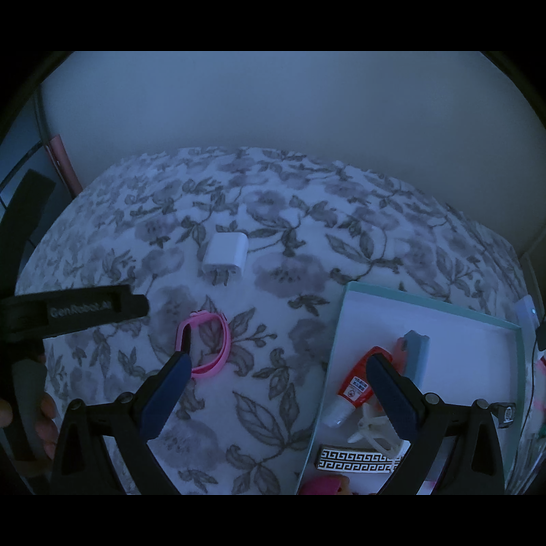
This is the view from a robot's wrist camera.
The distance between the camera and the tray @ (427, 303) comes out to 166 millimetres.
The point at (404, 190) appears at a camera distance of 295 millimetres.
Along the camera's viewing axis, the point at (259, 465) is 128 millimetres out.
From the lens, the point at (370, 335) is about 176 millimetres away.
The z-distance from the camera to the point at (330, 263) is 218 millimetres.
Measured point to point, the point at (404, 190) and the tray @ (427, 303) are 248 millimetres apart.
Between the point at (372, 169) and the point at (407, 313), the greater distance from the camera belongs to the point at (372, 169).
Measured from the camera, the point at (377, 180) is 308 millimetres away.
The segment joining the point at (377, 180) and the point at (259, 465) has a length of 435 millimetres.
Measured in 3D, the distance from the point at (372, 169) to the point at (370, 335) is 366 millimetres.
